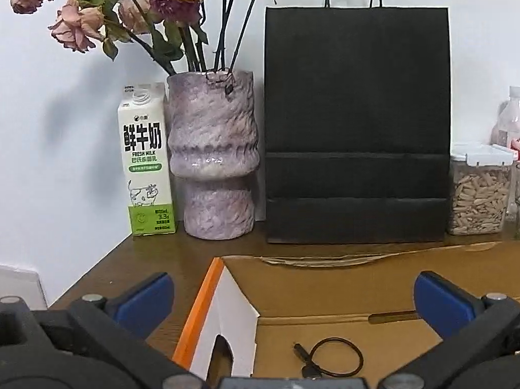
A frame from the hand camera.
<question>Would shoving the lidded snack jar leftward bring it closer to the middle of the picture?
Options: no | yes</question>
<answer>yes</answer>
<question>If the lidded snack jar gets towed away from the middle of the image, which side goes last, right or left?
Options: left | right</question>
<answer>left</answer>
